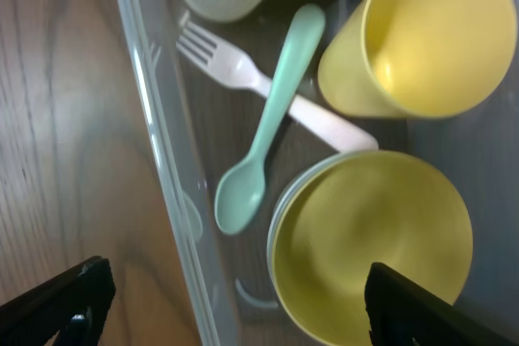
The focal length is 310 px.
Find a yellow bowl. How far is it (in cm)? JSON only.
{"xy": [370, 210], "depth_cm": 21.9}
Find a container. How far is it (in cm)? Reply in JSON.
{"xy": [483, 145], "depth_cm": 24.7}
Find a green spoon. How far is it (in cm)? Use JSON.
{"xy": [240, 191], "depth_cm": 23.2}
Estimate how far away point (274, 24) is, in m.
0.219
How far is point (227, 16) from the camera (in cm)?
21.4
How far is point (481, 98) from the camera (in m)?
0.145
